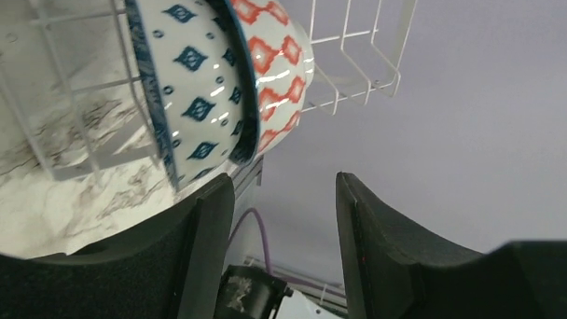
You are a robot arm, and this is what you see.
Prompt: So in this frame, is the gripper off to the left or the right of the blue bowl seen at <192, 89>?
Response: right

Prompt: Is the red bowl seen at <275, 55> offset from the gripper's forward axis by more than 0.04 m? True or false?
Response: false

